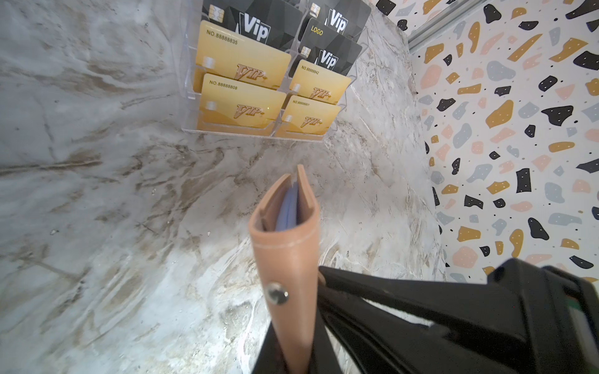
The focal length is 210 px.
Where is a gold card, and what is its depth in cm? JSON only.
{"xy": [231, 56], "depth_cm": 18.3}
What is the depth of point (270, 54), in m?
0.199
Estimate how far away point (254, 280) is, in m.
0.227
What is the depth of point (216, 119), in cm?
21.2
